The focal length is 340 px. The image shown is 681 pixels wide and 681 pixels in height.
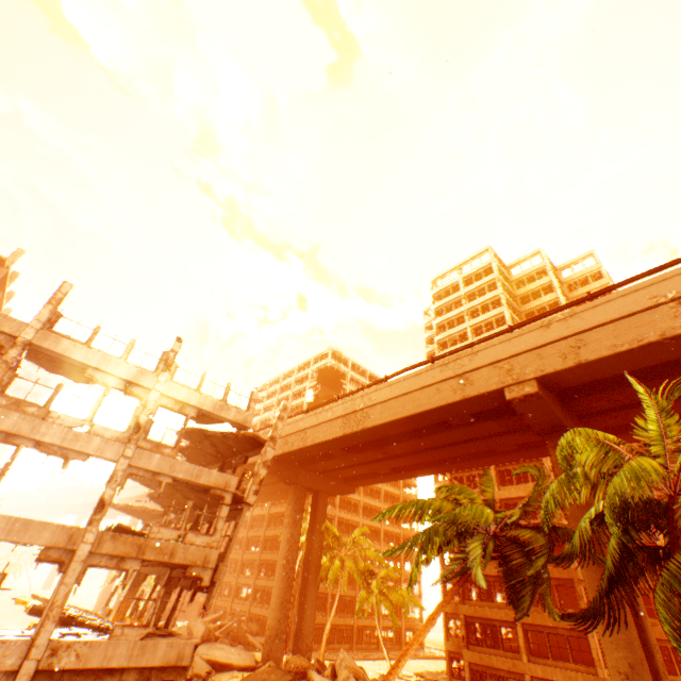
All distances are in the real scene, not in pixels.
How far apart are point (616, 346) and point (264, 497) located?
45041mm

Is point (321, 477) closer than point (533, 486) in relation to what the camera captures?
No

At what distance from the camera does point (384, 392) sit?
24453 millimetres

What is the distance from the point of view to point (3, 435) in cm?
1162

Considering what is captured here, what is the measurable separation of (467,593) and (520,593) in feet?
120

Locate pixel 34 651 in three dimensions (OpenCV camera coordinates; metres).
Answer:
(-9.14, 9.30, 10.17)

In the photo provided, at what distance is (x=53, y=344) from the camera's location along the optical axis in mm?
13461

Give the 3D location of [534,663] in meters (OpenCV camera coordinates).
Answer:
(14.26, 23.71, 25.00)

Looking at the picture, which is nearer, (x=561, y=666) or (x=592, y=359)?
(x=592, y=359)

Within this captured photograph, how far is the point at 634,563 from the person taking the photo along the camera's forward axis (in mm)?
9320

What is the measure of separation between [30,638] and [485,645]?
31.8 meters

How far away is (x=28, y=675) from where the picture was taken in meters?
9.93

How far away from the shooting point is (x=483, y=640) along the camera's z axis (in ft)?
92.0

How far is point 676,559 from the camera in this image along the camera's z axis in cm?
755

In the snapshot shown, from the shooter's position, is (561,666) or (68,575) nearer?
(68,575)

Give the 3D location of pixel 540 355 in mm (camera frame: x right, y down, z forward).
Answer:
(10272, 794, 17531)

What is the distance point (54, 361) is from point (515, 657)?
3652cm

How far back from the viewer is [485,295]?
45156 mm

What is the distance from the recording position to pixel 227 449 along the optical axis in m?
20.5

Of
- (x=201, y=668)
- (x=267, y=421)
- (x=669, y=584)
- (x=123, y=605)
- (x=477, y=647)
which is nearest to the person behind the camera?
(x=669, y=584)

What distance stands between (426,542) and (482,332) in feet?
125

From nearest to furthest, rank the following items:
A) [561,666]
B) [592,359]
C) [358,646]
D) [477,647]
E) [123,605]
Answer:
[592,359]
[123,605]
[561,666]
[477,647]
[358,646]

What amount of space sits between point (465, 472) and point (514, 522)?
2526 centimetres
